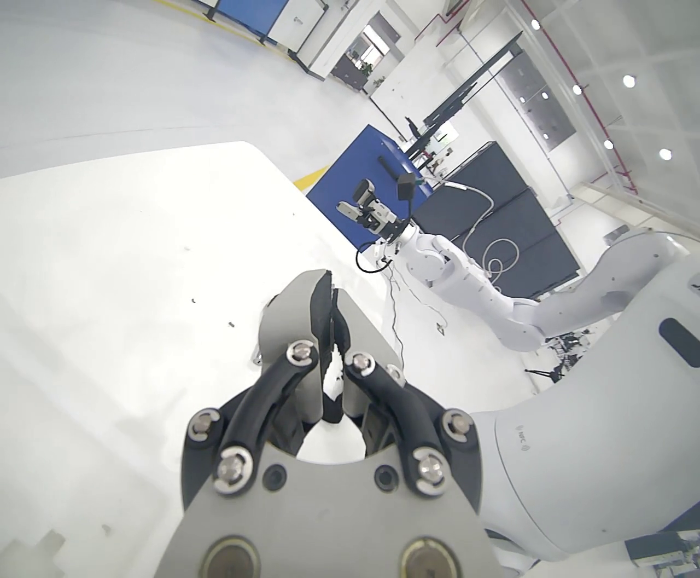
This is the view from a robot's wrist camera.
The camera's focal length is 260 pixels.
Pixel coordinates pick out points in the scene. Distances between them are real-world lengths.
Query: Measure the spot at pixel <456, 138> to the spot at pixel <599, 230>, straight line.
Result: 391cm
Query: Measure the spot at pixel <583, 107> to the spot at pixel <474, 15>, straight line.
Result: 293cm
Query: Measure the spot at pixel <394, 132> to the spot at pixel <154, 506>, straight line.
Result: 719cm
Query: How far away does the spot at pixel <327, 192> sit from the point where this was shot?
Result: About 126cm from the camera.
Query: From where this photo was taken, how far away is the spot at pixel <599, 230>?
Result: Estimated at 563cm.
